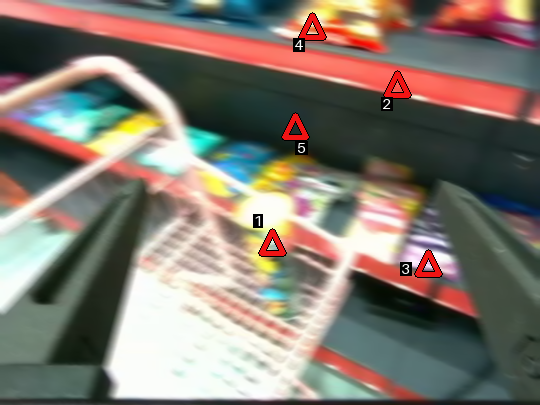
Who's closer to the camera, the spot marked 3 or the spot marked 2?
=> spot marked 2
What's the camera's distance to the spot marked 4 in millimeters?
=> 599
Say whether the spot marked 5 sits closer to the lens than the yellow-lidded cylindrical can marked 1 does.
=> Nope.
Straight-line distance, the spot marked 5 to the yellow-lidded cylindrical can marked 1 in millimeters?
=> 627
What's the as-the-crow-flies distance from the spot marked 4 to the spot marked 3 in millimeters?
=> 508
